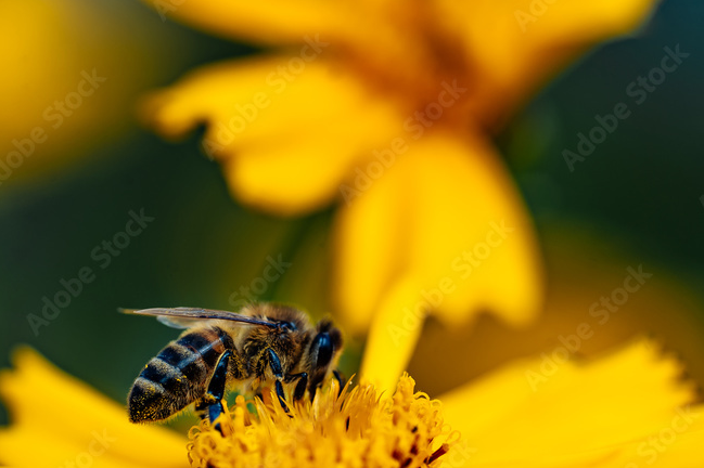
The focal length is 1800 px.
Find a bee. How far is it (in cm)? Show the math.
Pixel: (232, 358)
Edge pixels: (132, 384), (341, 336)
Span in pixels = sqrt((341 - 132)**2 + (384 - 336)**2) = 214 px
Real span ~ 1.2 cm
Depth = focal length * real span / span in pixels = 1800 * 1.2 / 214 = 10.1 cm
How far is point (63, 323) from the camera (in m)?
0.137
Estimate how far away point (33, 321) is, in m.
0.136
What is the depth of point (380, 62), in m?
0.132
